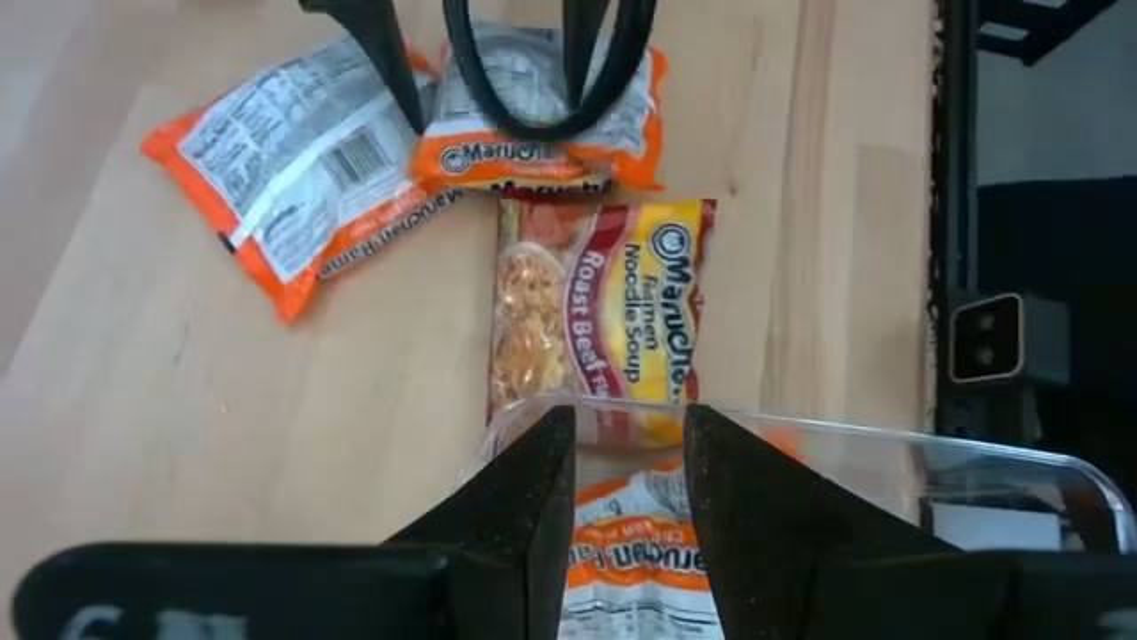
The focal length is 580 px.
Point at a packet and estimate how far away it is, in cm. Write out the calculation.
Position in the image: (286, 159)
Edges: (240, 86), (367, 255)
Size in pixels = sqrt((367 - 240)**2 + (255 - 86)**2) = 211 px
True size ~ 10.8 cm
Depth = focal length * true size / size in pixels = 580 * 10.8 / 211 = 29.7 cm
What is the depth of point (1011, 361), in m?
0.279
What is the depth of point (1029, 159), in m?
0.364
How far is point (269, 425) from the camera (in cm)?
28.7
